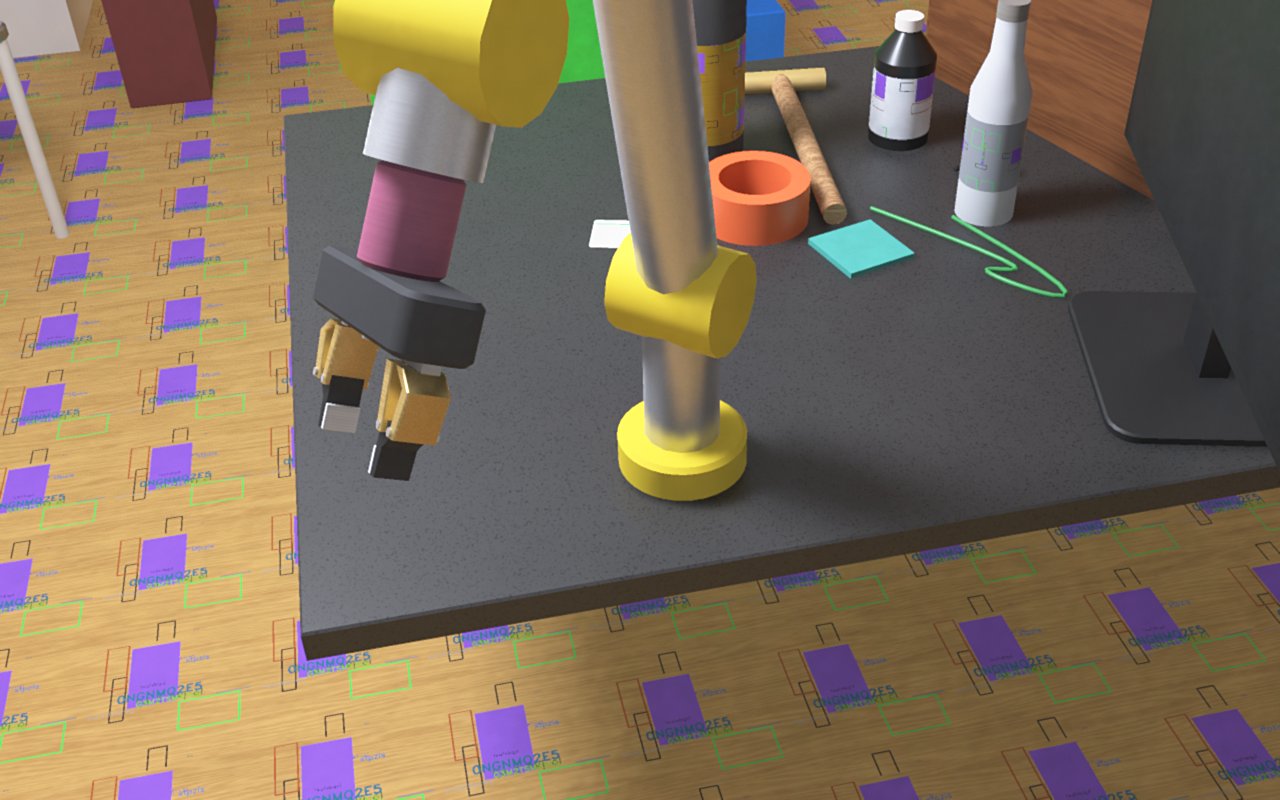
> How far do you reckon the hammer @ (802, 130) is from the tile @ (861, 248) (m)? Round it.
0.2
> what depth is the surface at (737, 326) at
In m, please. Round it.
1.0
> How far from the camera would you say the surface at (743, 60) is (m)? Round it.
1.5
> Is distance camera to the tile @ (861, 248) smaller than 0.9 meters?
no
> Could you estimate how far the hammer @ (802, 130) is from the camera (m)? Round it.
1.5
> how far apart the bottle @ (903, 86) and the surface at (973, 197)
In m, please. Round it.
0.2
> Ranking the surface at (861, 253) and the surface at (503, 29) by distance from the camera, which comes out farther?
surface at (861, 253)
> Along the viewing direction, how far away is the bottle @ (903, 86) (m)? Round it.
1.5
